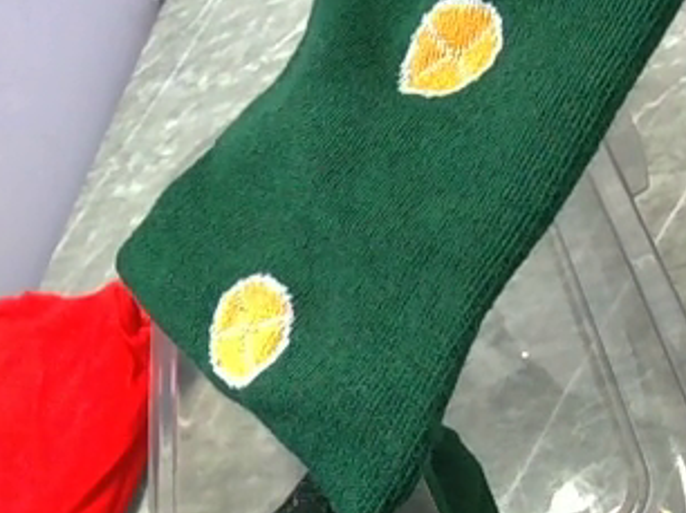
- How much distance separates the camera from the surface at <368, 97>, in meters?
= 0.126
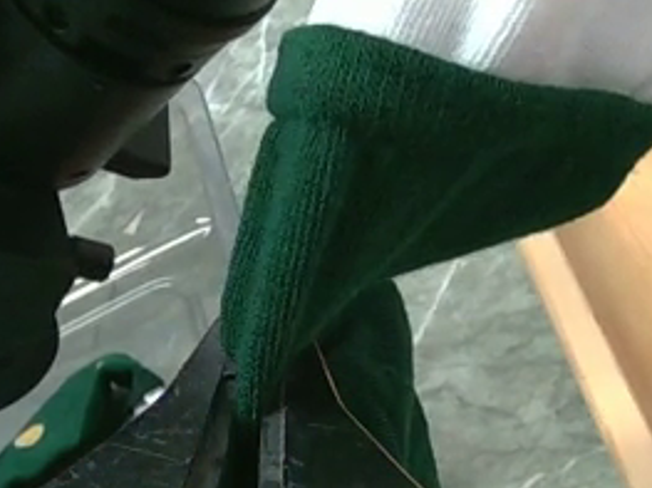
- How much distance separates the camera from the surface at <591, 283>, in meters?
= 0.443
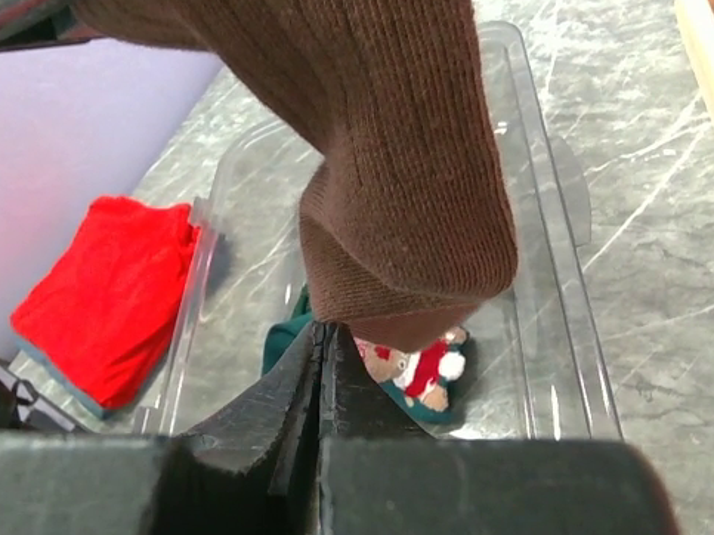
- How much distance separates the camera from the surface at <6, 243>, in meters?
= 0.784
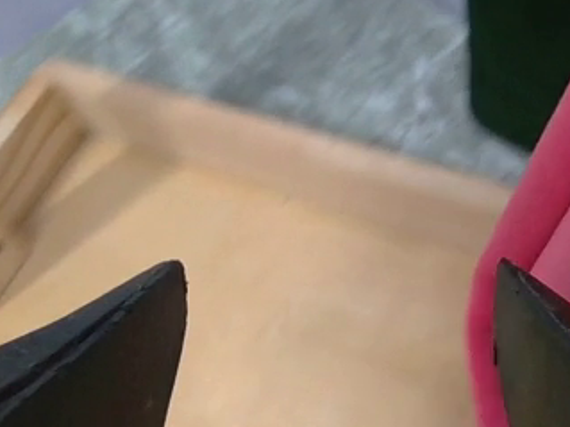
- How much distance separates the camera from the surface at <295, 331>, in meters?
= 0.350
